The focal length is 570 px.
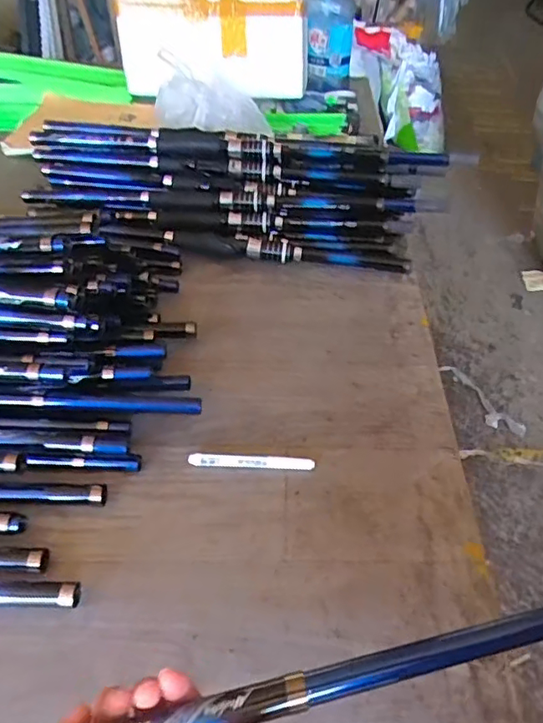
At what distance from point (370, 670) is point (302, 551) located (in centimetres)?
18.9

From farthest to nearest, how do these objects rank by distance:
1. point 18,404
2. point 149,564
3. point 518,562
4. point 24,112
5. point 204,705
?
point 518,562 > point 24,112 > point 18,404 > point 149,564 > point 204,705

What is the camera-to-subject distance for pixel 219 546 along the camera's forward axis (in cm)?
50.6

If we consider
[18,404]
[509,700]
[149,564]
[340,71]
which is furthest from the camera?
[340,71]

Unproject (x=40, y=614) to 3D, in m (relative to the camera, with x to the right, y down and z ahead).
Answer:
(-0.178, 0.198, 0.462)

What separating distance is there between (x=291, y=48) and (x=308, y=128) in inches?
5.63

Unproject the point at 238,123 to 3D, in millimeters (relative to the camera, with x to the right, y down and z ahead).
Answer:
(-51, -388, 949)

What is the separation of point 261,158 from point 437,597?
2.014 feet

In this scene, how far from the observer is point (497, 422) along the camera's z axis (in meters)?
1.606

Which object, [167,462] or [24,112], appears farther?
[24,112]

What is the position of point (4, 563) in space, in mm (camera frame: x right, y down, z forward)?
(-216, 165, 487)

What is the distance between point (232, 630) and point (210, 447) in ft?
0.603

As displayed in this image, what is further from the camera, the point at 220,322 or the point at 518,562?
the point at 518,562

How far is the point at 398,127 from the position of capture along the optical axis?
2.635 m

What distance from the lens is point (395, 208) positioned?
2.620ft

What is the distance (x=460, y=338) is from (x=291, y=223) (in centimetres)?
121.5

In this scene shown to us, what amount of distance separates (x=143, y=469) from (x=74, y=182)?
478 mm

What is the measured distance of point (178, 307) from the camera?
0.718m

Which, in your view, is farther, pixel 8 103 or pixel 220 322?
pixel 8 103

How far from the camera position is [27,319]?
0.554m

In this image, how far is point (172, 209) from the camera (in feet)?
2.686

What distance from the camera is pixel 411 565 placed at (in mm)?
489

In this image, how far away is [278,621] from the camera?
1.502ft
